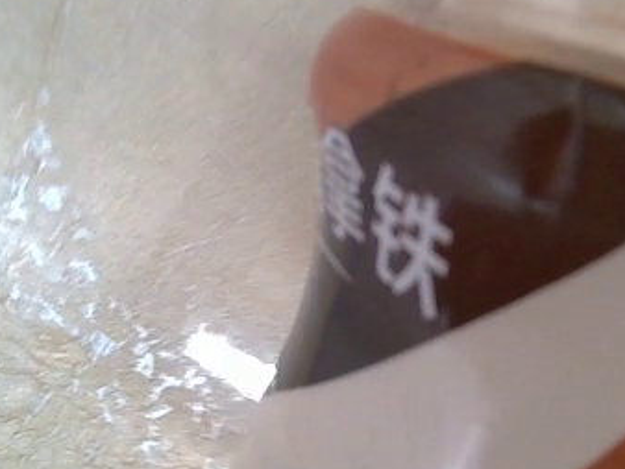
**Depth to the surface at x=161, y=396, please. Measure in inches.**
Approx. 6.1 inches

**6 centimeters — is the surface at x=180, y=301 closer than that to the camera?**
No

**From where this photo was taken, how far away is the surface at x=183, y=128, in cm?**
Approx. 13.9 centimeters

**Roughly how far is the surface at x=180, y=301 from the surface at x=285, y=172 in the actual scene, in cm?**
Approx. 3.5 centimeters

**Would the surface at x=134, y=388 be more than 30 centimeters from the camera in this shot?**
No

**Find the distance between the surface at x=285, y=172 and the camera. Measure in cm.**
Approx. 13.9 centimeters

